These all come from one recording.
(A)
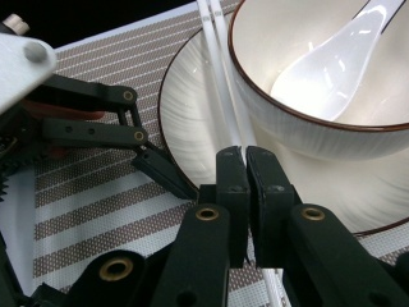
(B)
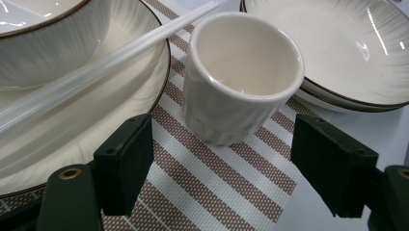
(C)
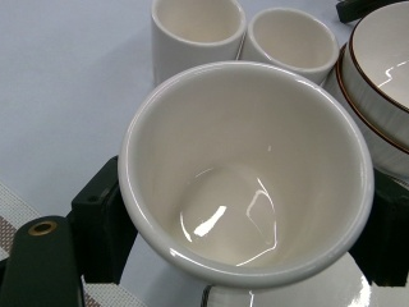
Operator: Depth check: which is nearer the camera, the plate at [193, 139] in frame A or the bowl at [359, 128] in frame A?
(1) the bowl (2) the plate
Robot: (1) the bowl
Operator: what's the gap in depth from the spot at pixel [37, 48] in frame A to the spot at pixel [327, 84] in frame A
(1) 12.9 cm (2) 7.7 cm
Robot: (2) 7.7 cm
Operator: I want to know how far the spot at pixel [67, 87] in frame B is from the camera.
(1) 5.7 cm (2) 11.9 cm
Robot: (2) 11.9 cm
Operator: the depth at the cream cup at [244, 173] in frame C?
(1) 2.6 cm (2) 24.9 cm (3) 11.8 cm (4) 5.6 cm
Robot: (3) 11.8 cm
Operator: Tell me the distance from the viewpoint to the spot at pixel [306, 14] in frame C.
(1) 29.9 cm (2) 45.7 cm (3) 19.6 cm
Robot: (3) 19.6 cm
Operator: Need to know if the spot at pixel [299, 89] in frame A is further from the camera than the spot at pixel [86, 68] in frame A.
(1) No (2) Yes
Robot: (1) No
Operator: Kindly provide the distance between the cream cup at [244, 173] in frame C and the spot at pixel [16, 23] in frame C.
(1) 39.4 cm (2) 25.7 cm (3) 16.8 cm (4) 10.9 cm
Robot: (2) 25.7 cm
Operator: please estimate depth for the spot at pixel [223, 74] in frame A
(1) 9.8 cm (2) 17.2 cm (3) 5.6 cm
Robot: (2) 17.2 cm
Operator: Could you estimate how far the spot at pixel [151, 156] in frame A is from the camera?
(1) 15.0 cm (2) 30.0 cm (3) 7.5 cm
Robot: (1) 15.0 cm
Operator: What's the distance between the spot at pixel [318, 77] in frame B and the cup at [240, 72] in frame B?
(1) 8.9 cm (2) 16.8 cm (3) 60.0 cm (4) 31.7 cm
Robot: (1) 8.9 cm
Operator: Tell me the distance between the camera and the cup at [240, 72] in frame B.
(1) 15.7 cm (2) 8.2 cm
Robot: (1) 15.7 cm
